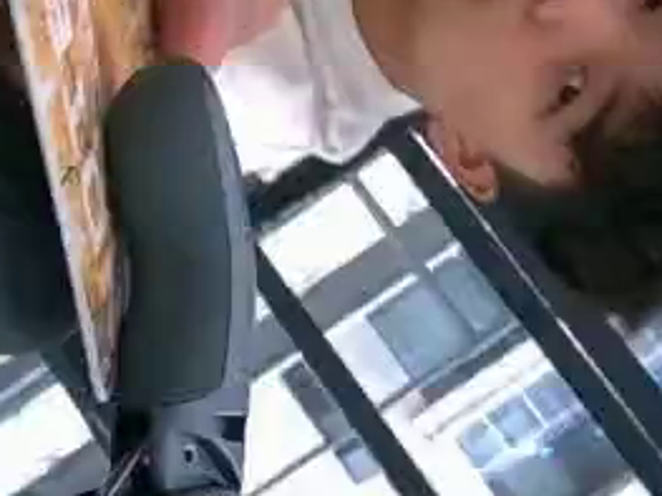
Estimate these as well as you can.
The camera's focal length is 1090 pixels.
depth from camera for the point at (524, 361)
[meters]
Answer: About 3.66 m.
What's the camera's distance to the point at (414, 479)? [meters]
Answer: About 3.59 m.
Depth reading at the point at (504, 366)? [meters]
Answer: About 3.66 m.
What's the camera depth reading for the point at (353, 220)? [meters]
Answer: About 3.73 m.
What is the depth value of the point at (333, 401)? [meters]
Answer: About 3.65 m.
